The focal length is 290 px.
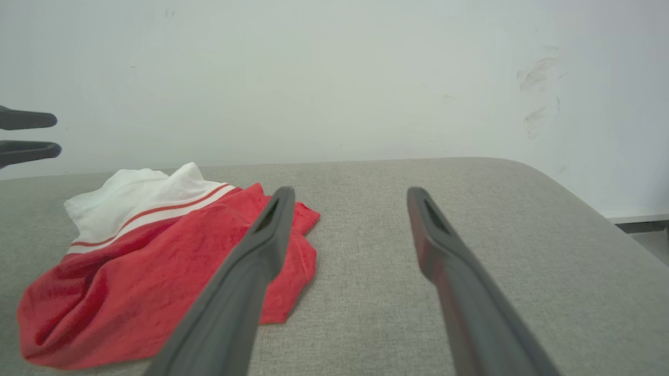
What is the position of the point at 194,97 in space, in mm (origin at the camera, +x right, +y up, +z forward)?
(-296, 192, 600)

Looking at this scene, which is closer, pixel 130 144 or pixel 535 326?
pixel 535 326

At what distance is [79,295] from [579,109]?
2.858ft

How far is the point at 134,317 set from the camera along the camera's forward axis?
0.202 meters

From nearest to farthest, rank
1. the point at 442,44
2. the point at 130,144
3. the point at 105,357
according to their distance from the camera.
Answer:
the point at 105,357 → the point at 442,44 → the point at 130,144

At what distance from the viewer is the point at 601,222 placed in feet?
1.053

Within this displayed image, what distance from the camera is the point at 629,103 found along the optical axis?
23.06 inches

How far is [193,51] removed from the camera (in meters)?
0.556

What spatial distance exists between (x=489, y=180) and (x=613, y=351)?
0.831ft

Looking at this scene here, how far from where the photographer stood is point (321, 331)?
0.218 metres

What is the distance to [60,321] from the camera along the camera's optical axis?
0.615 feet

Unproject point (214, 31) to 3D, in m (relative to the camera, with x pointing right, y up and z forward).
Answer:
(-0.231, 0.302, 0.537)

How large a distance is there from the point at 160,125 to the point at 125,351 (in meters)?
0.555

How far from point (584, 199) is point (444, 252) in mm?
899

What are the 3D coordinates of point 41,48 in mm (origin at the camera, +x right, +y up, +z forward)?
(-598, 284, 556)

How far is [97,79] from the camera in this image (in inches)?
23.05

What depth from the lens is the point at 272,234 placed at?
86 mm

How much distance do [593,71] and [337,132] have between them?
56.7 centimetres

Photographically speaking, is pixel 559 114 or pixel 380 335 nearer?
pixel 380 335

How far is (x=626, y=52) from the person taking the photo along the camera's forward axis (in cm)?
53.2

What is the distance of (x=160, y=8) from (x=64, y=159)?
45.0cm

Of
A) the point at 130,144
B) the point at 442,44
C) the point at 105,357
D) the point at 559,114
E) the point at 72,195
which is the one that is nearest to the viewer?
the point at 105,357

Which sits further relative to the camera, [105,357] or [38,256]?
[38,256]
